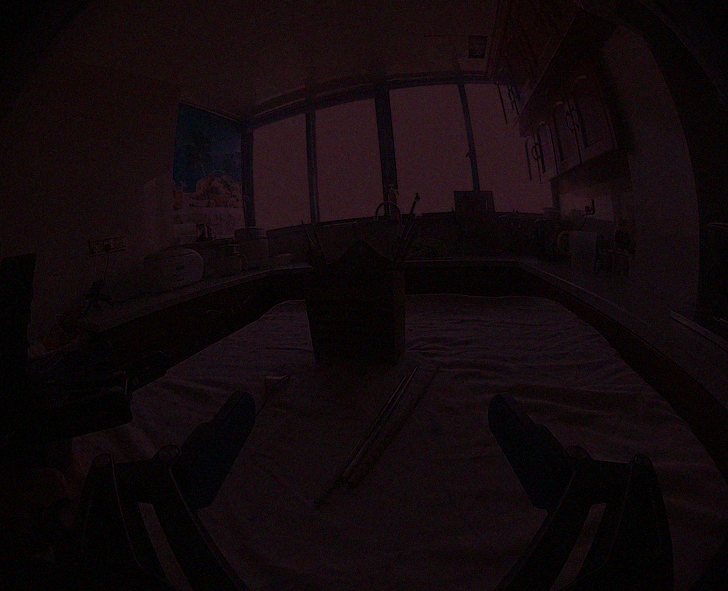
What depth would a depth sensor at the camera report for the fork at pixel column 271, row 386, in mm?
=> Roughly 347 millimeters.
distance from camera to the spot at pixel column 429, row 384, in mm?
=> Looks like 344 millimeters.
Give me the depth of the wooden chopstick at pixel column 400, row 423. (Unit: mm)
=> Its depth is about 270 millimeters.
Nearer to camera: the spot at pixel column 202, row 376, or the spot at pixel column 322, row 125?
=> The spot at pixel column 202, row 376 is nearer.
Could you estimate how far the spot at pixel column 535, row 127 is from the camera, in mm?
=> About 1206 millimeters.
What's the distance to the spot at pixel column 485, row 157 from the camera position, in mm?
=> That's 1757 millimeters.
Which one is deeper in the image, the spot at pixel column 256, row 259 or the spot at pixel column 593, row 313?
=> I'd go with the spot at pixel column 256, row 259.
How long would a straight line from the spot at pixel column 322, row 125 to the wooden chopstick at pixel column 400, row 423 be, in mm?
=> They're about 2510 millimeters apart.
